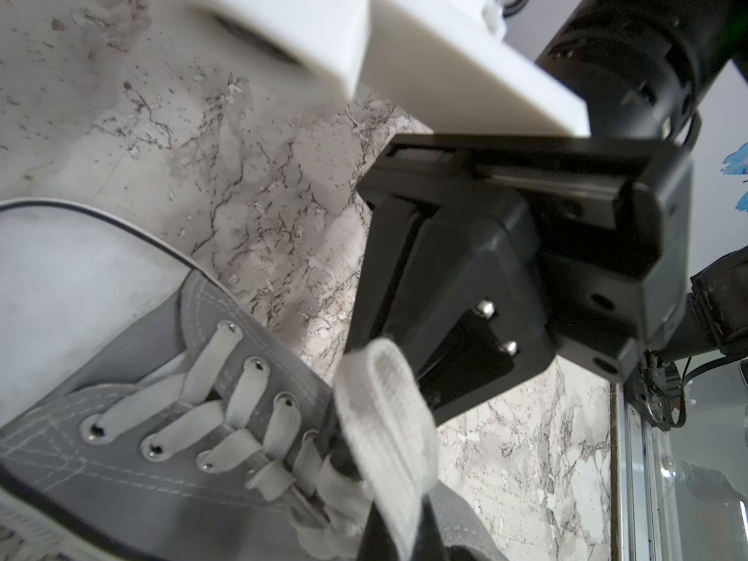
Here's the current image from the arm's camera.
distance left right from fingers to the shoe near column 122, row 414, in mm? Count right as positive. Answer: -81
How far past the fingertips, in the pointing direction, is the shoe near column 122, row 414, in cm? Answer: 1.7
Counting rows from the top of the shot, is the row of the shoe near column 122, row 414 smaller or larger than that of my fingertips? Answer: smaller
